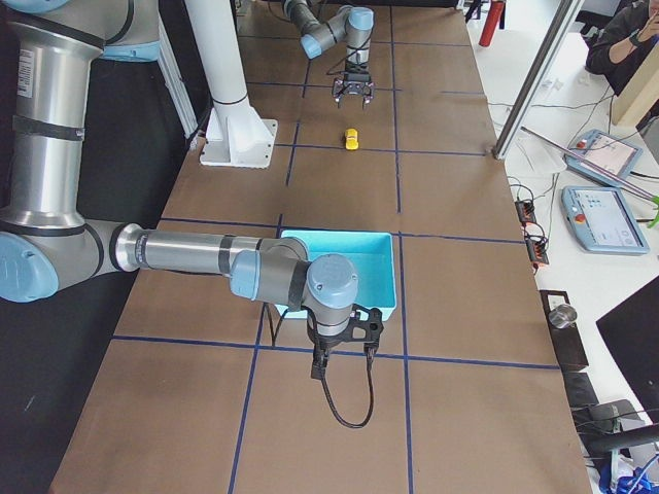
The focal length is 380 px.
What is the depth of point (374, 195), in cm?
133.8
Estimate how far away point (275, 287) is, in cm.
56.7
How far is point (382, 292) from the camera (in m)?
1.114
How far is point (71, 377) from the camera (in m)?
1.038
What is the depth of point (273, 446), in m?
0.890
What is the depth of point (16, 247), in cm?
55.8
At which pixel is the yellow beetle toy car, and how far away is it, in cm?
(351, 134), 147.1 cm
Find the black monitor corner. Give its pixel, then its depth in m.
(631, 328), 0.899 m
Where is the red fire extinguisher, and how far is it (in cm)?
(486, 38), 208.7 cm
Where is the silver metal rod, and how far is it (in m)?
(592, 164), 1.499 m
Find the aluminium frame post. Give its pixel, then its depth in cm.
(566, 15), 101.7 cm
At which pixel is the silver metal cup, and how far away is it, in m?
(560, 316), 1.083 m
